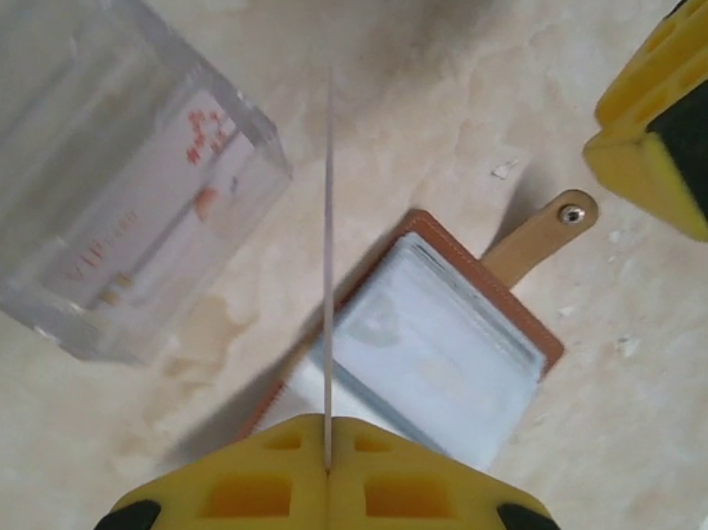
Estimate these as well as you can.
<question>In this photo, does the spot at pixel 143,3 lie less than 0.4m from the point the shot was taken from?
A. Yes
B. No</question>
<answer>A. Yes</answer>
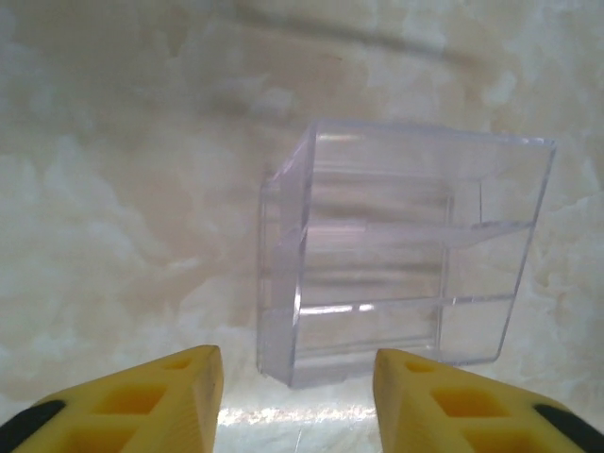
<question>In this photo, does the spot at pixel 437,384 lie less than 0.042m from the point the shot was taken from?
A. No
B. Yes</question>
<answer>A. No</answer>
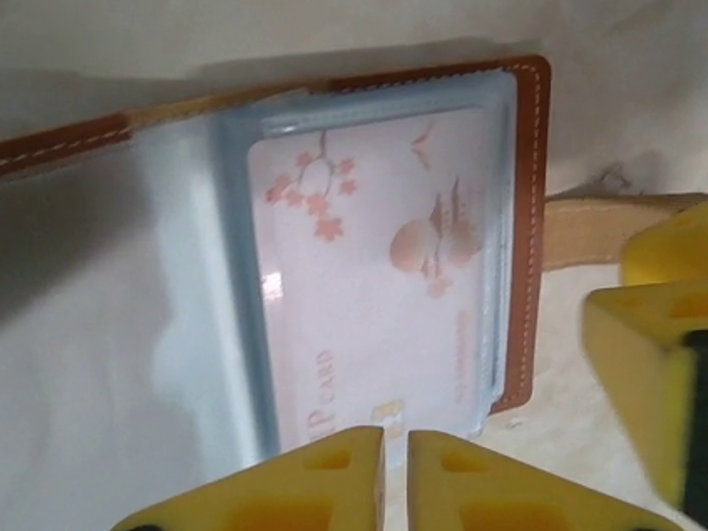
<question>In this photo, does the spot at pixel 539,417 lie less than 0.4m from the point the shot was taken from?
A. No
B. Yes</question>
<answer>B. Yes</answer>
